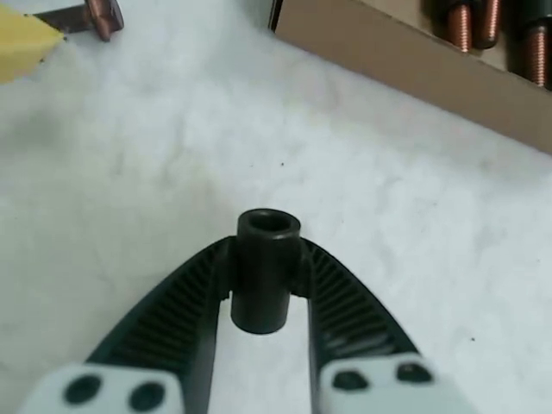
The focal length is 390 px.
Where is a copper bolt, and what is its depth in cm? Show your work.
Position in the image: (461, 13)
Edge pixels: (448, 28), (471, 28)
Apparent size = 471 - 448 = 23 px
True size ≈ 1.1 cm
Depth = focal length × true size / apparent size = 390 × 1.1 / 23 = 18.7 cm
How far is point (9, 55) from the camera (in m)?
0.10
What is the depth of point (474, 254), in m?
0.18
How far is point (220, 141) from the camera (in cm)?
17.7
